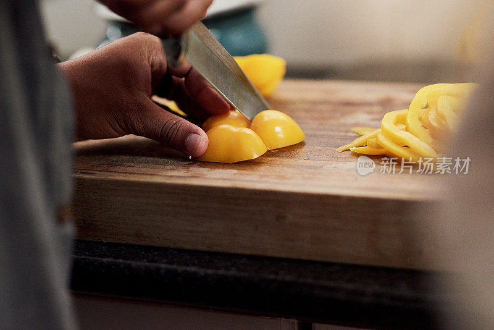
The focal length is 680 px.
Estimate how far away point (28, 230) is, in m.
0.42
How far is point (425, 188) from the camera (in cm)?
50.0
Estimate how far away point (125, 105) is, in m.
0.60
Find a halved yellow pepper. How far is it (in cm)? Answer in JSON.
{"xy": [232, 144], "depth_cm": 57.7}
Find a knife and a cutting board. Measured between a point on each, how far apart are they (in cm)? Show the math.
Knife: at (215, 67), depth ≈ 56.8 cm
Cutting board: at (266, 189), depth ≈ 50.5 cm
Offset across the image ≈ 10.7 cm
Depth offset = 56.8 - 50.5 = 6.3 cm
Distance = √(offset across the image² + depth offset²) = √(10.7² + 6.3²) = 12.4 cm
